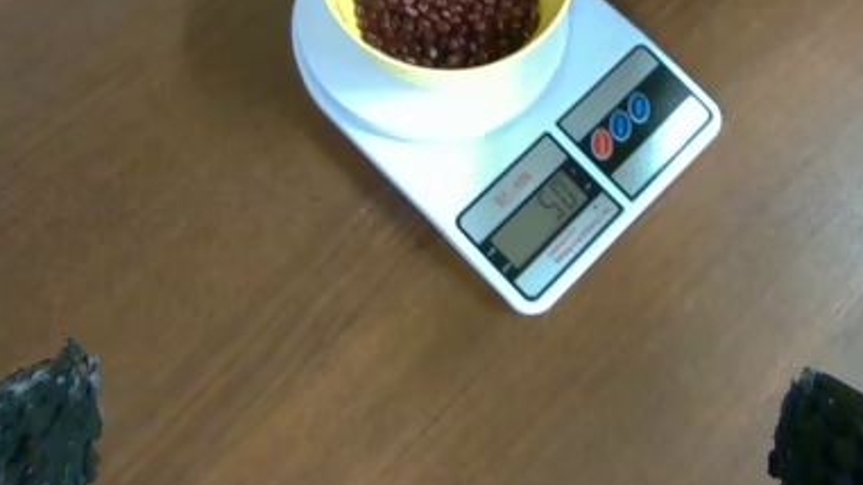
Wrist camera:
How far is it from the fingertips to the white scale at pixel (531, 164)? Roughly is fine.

~0.28 m

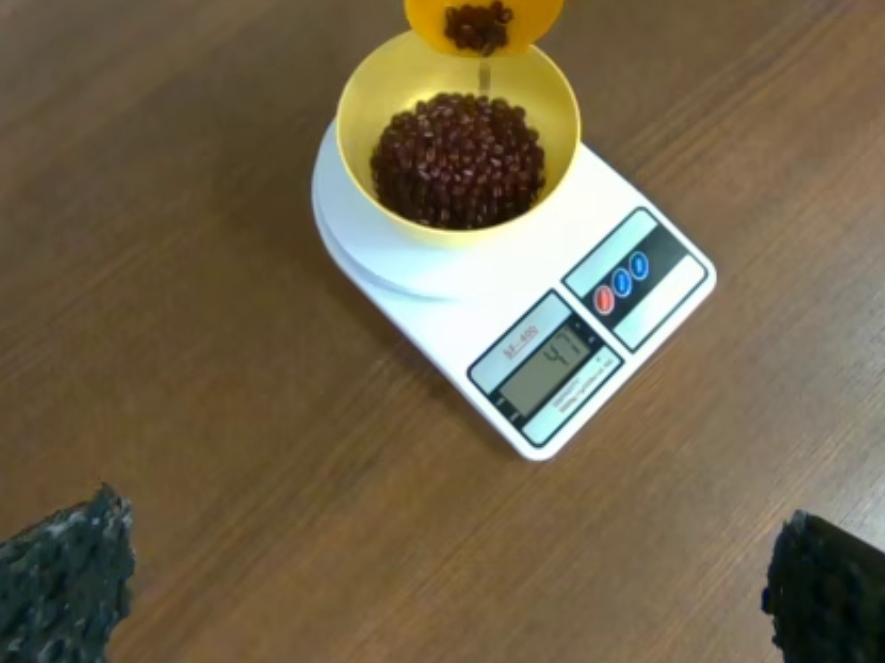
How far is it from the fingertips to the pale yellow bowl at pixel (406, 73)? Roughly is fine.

~0.32 m

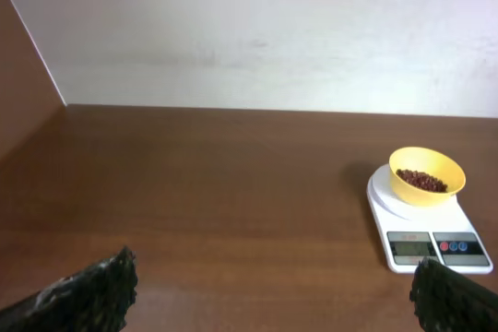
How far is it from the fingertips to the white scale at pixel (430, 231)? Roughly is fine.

~0.45 m

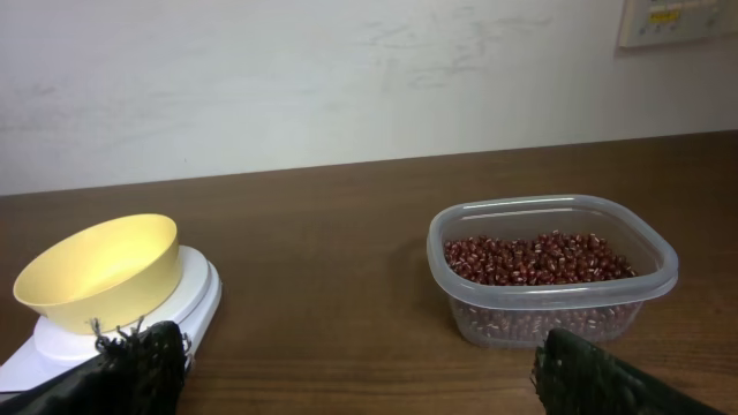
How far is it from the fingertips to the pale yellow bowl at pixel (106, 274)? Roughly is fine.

~0.36 m

